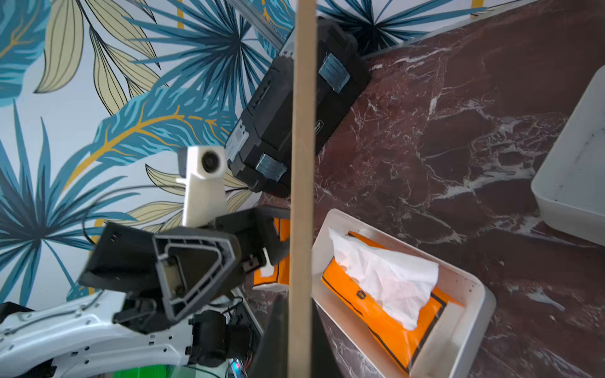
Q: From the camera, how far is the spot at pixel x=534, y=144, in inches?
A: 10.7 in from the camera.
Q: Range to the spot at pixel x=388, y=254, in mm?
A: The spot at pixel x=388, y=254 sits about 256 mm away.
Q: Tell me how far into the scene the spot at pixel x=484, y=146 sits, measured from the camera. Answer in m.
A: 0.311 m from the camera.
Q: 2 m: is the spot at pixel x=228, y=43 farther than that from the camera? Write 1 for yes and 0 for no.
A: 0
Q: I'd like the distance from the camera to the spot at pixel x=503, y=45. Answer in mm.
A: 342 mm from the camera.
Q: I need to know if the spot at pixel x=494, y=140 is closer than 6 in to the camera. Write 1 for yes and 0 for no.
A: 0
